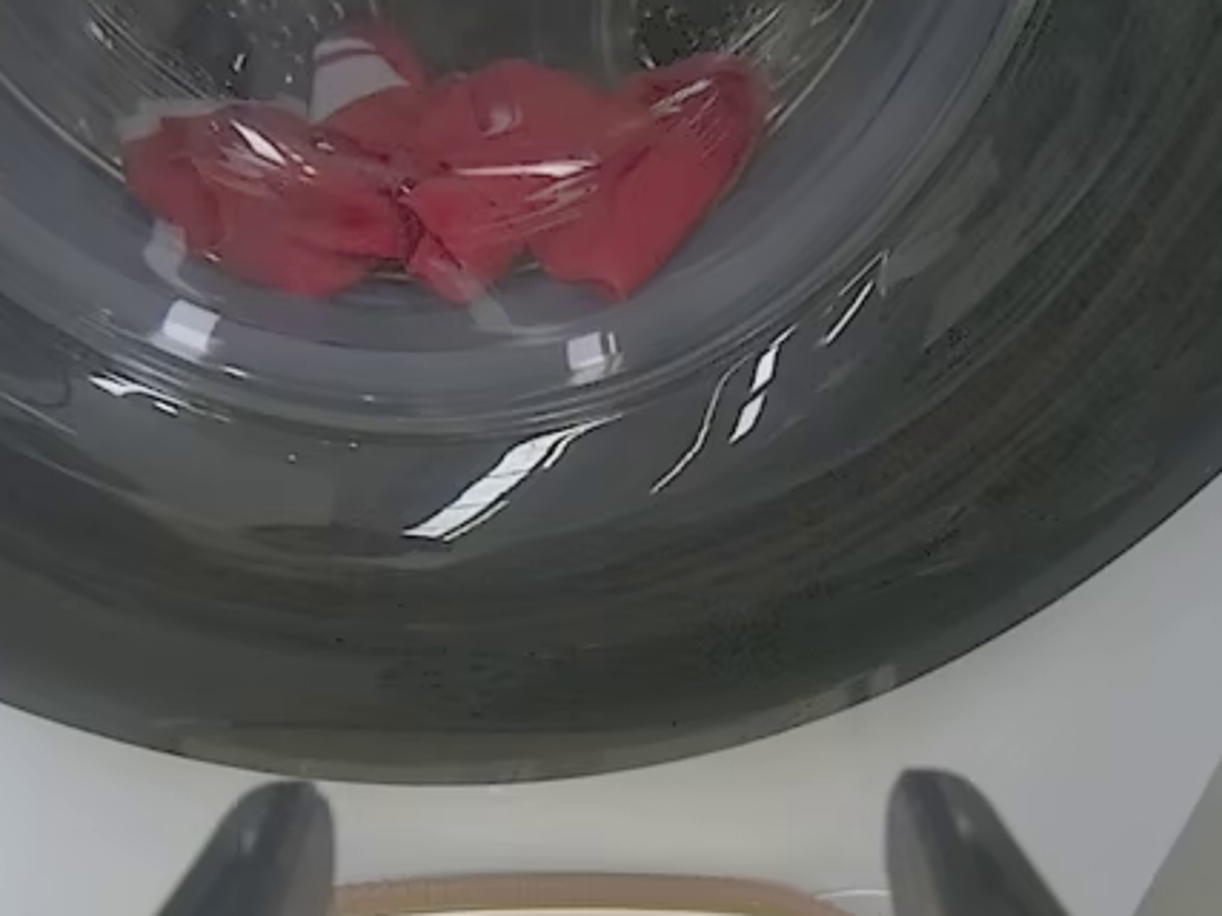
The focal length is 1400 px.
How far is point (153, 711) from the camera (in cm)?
36.4
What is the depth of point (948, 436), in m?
0.323
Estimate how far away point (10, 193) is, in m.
0.348
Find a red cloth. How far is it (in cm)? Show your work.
Location: (482, 167)
Edges: (124, 160), (733, 172)
Size in the image = √((733 - 124)² + (172 - 160)²) = 609 px
Actual size ≈ 16.8 cm
Distance = focal length · actual size / size in the image = 1400 · 16.8 / 609 = 38.6 cm
